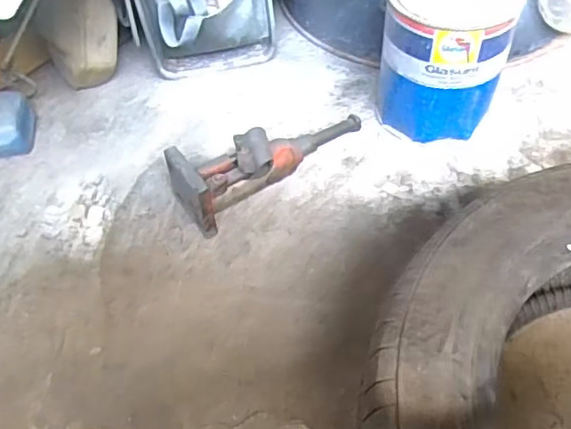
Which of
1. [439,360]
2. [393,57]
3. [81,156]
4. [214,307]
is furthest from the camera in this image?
[81,156]

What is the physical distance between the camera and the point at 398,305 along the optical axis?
0.461 metres

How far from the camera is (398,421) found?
0.396m

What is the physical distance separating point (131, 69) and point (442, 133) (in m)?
0.524

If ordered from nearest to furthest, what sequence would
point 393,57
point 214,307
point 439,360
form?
point 439,360 < point 214,307 < point 393,57

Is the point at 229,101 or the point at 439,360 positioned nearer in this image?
the point at 439,360

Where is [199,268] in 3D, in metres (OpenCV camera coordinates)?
(-0.107, 0.067, 0.708)

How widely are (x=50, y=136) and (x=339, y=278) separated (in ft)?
1.679

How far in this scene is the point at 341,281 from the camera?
0.679 m

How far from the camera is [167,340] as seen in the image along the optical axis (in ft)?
2.113

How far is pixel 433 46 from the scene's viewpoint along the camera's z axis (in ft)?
2.241

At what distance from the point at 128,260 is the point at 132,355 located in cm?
13.5

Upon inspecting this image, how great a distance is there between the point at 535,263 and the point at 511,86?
18.91 inches

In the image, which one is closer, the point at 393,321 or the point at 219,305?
the point at 393,321

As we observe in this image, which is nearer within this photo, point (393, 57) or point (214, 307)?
point (214, 307)

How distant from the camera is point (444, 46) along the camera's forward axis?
676 mm

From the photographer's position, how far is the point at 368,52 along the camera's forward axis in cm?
92.3

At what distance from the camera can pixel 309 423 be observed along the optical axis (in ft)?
1.892

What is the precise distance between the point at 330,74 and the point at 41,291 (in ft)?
1.831

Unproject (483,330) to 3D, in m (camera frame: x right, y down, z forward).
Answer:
(0.159, 0.094, 0.456)

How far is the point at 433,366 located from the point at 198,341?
30.6 centimetres

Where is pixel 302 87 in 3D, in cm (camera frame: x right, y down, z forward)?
(2.8, -20.8, 93.1)

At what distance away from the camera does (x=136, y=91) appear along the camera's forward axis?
93.8 cm
